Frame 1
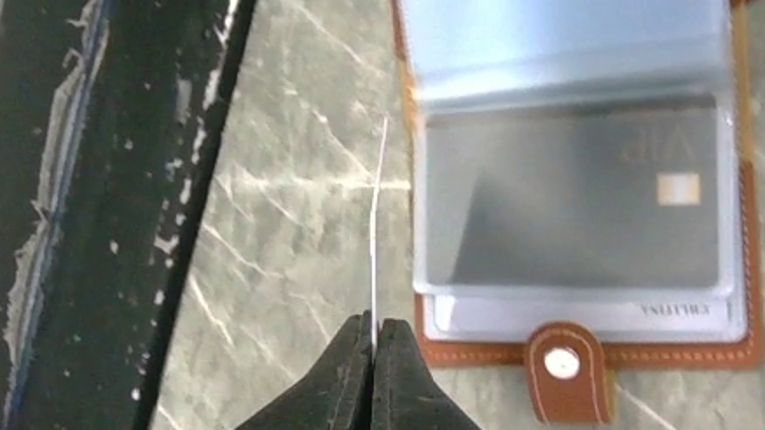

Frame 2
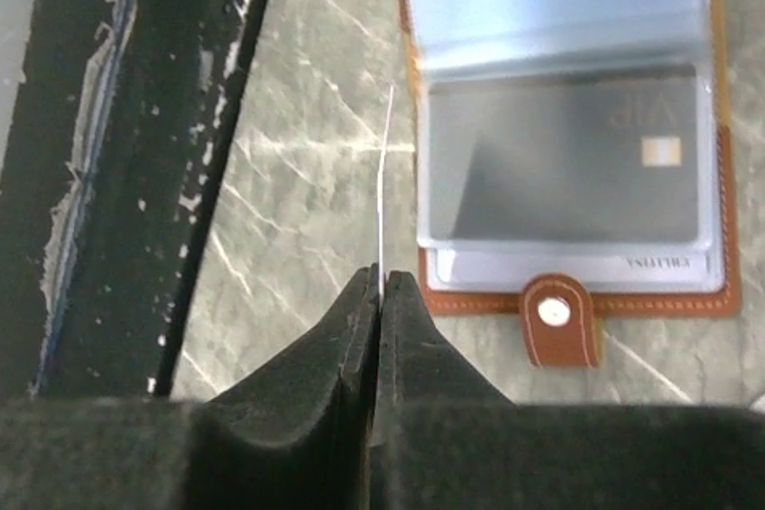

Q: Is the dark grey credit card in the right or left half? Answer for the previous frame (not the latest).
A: right
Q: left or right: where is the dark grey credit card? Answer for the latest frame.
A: right
